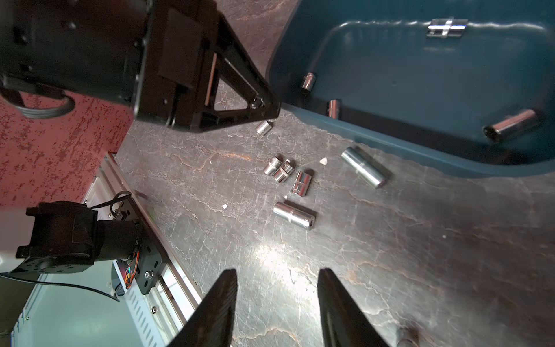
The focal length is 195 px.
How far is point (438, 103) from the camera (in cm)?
18.8
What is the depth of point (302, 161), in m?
0.249
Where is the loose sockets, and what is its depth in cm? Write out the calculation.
Pixel: (294, 215)
Opposite edges: (274, 206), (313, 224)
Span in pixels = √((313 - 274)² + (224 - 206)²) = 43 px
Real span ≈ 5.0 cm
Depth = focal length × real span / span in pixels = 195 × 5.0 / 43 = 22.7 cm
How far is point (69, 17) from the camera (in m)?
0.080
